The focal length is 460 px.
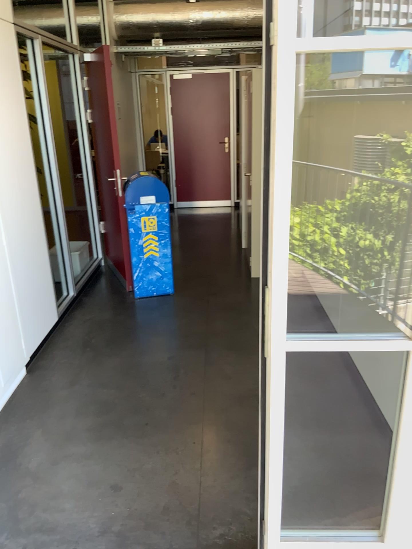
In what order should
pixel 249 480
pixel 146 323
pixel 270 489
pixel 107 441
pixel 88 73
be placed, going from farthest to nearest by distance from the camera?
pixel 88 73, pixel 146 323, pixel 107 441, pixel 249 480, pixel 270 489

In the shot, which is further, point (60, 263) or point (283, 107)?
point (60, 263)

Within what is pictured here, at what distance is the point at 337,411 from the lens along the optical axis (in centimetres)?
245

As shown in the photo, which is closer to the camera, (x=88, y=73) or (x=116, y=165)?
(x=116, y=165)

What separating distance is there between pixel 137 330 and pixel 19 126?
1.65 meters

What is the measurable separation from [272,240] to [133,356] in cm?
218

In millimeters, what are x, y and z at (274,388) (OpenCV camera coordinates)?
(208, 358, 1371)

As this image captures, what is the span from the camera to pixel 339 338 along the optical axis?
4.25 ft

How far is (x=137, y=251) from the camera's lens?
404 centimetres

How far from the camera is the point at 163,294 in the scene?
414 centimetres

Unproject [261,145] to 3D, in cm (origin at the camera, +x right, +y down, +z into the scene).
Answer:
(15, -32, 120)

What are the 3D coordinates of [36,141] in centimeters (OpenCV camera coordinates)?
(-119, -90, 323)

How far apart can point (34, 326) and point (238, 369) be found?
1.40m

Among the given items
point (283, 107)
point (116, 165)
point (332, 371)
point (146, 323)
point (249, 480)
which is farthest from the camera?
point (116, 165)

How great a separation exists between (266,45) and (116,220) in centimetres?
332

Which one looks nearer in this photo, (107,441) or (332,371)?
(107,441)

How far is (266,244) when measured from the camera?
121cm

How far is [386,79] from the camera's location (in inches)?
88.9

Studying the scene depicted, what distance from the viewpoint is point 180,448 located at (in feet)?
7.48

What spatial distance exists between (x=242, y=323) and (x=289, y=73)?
2635mm

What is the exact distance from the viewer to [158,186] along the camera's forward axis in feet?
12.9

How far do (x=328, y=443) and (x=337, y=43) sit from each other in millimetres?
1826

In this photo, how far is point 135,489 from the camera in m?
2.05
